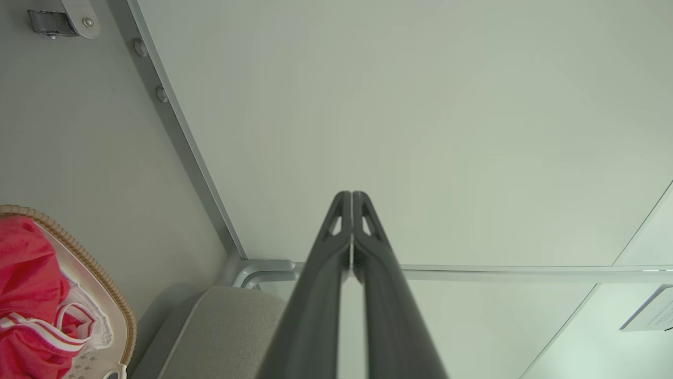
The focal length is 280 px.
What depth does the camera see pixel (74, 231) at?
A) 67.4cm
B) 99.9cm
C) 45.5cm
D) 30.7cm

C

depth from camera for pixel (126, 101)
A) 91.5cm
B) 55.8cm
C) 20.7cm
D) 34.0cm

B

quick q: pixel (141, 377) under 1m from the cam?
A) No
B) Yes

B

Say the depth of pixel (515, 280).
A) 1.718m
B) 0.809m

B

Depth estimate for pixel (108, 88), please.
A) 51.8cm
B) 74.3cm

A

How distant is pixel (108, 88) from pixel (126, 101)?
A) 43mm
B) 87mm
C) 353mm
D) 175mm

A

